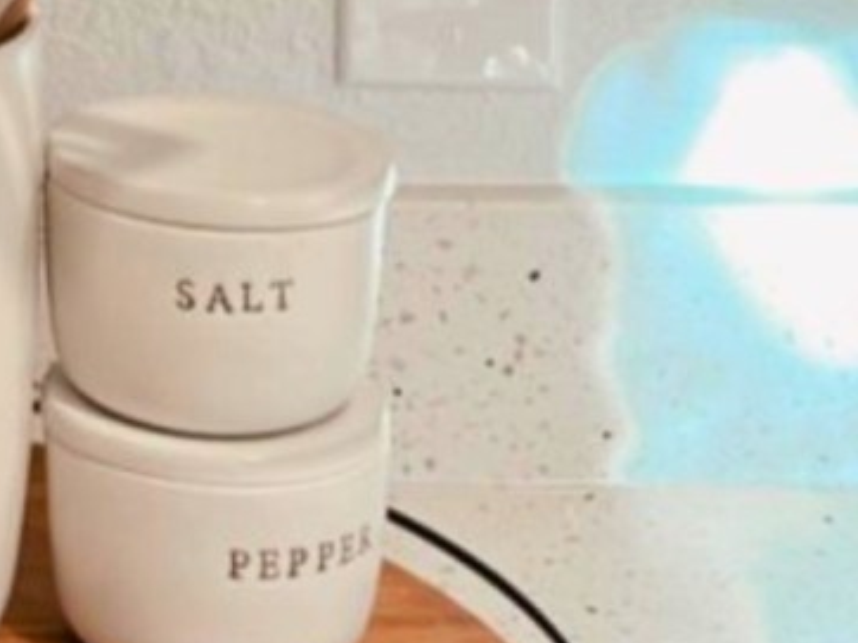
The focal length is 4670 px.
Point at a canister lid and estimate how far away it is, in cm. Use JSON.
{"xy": [221, 162], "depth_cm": 129.3}
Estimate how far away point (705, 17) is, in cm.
147.9
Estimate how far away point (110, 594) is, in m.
1.314
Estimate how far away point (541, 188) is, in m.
1.501
